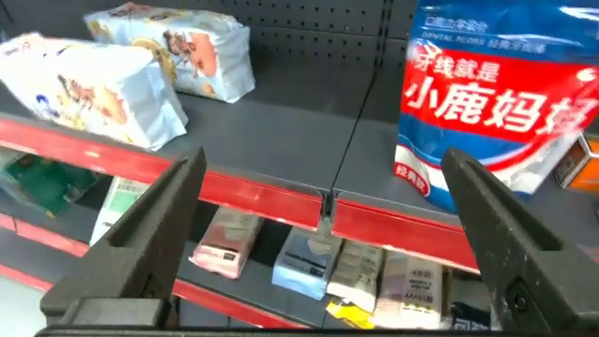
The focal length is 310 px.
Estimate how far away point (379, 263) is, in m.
0.670
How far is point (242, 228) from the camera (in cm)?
74.2
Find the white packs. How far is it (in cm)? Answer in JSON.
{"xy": [89, 89], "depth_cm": 33.0}
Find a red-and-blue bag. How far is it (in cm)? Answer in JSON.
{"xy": [495, 98], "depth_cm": 24.4}
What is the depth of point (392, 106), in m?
0.434
